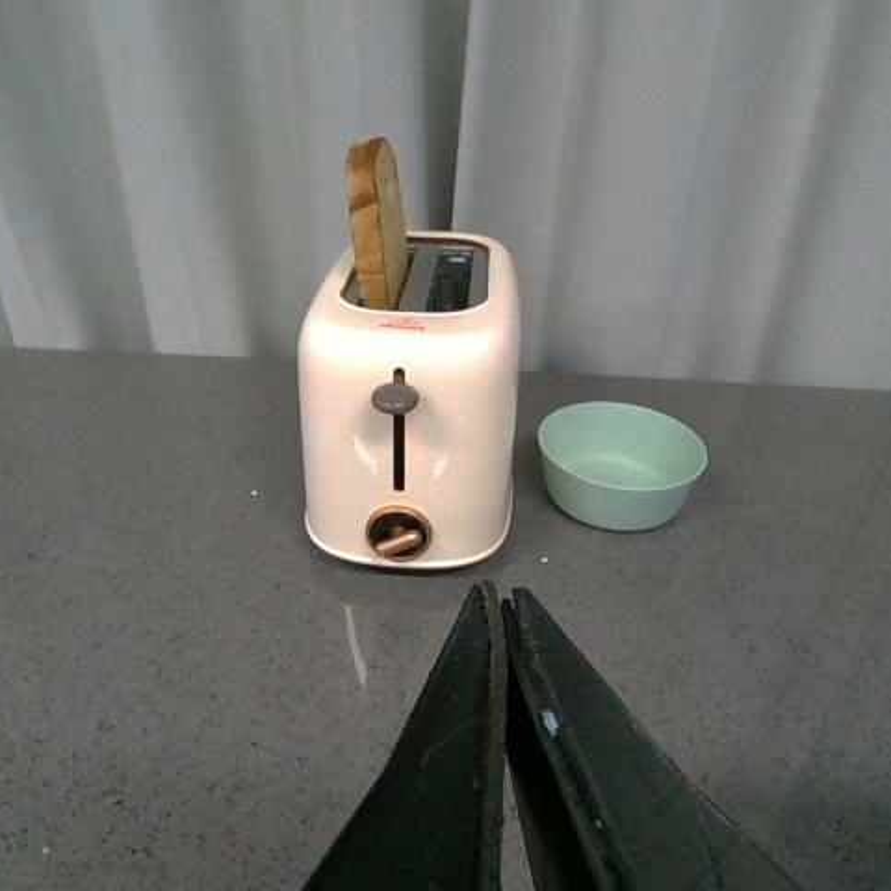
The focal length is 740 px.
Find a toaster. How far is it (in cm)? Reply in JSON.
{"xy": [411, 385], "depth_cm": 39.2}
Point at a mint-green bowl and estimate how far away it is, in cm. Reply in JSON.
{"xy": [624, 464], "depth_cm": 58.7}
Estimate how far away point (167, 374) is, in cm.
73.0
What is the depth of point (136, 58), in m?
0.595
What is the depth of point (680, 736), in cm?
37.4
